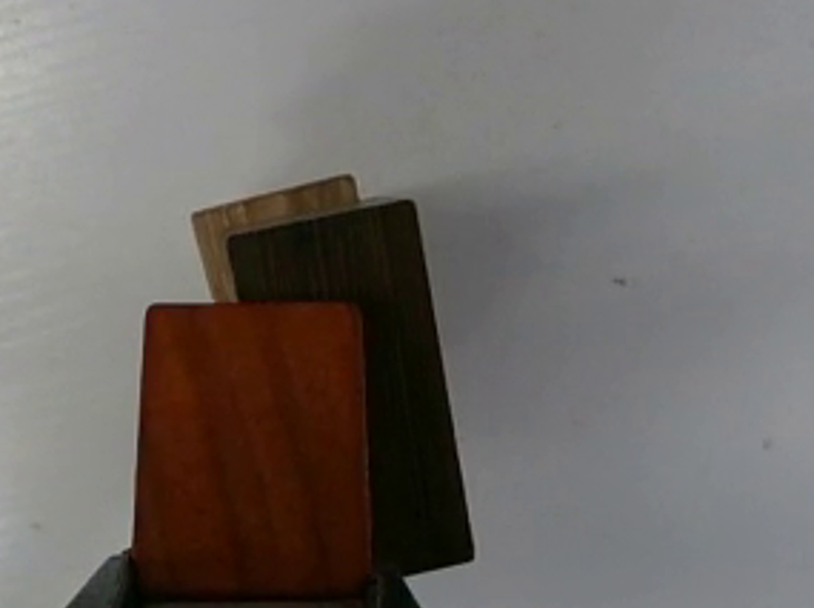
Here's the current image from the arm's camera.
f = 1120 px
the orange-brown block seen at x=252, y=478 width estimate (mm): 28
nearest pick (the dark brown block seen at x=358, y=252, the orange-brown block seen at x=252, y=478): orange-brown block
